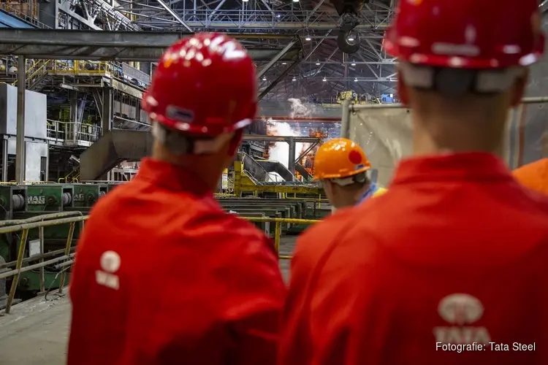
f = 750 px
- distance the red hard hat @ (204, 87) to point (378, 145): 188cm.
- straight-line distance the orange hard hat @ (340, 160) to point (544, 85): 98cm.
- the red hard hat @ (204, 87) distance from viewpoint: 188cm.
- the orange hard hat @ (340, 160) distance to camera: 314cm.
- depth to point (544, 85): 331cm.
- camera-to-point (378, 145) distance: 363cm.
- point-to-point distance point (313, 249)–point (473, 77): 52cm.
